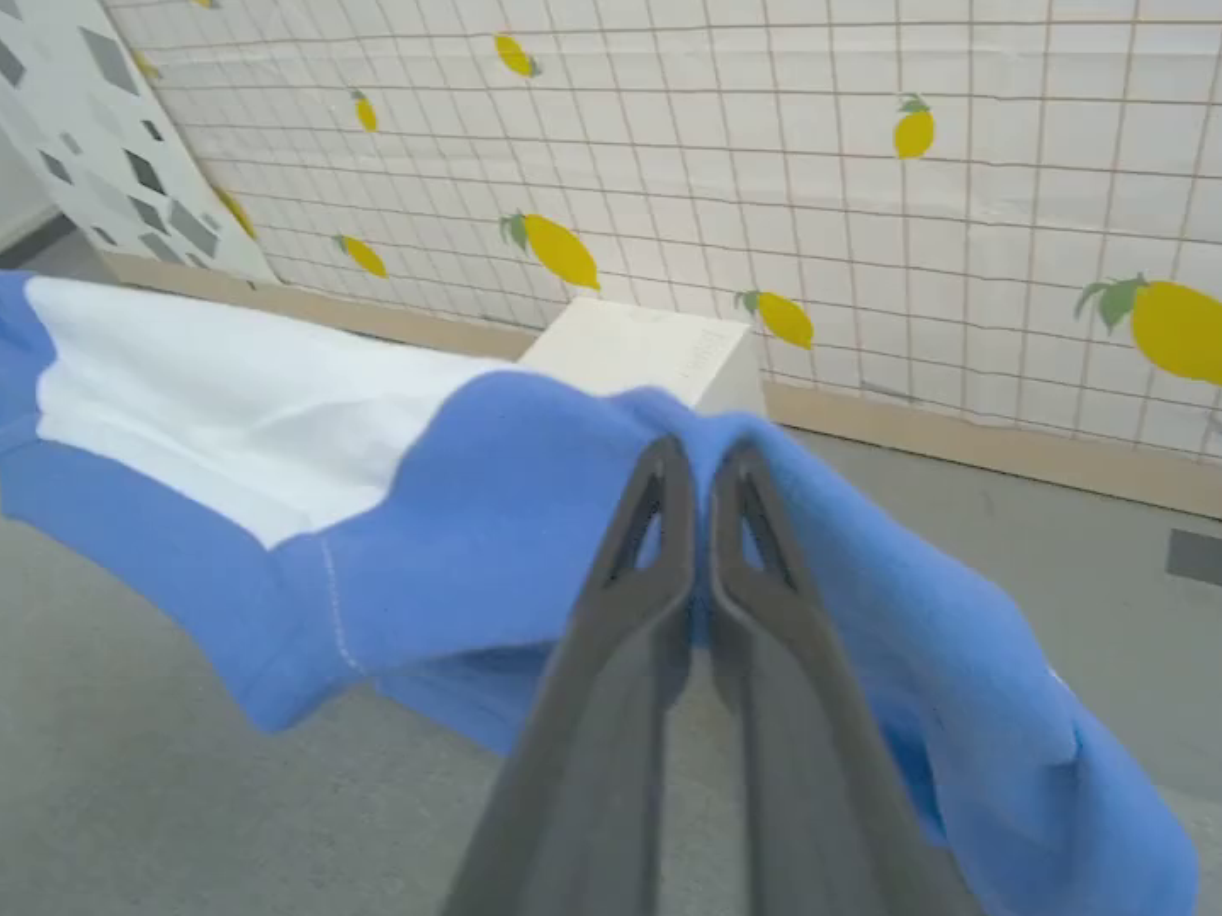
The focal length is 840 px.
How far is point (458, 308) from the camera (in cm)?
108.3
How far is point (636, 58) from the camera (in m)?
0.699
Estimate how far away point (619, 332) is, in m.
0.888
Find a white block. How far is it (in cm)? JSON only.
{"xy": [617, 345], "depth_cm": 87.1}
